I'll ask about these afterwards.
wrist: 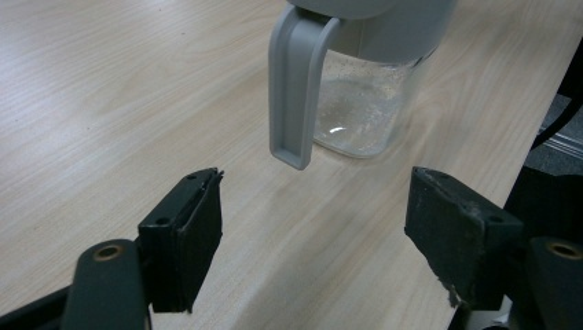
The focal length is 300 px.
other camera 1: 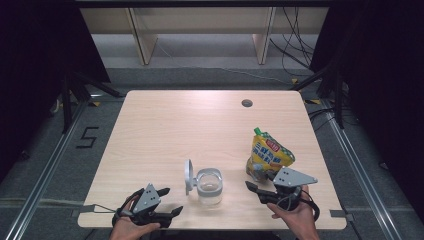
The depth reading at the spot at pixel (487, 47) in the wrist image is 27.0 centimetres.
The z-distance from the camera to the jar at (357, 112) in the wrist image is 16.6 centimetres.
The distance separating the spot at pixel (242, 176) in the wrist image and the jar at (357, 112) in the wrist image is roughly 7.6 centimetres.
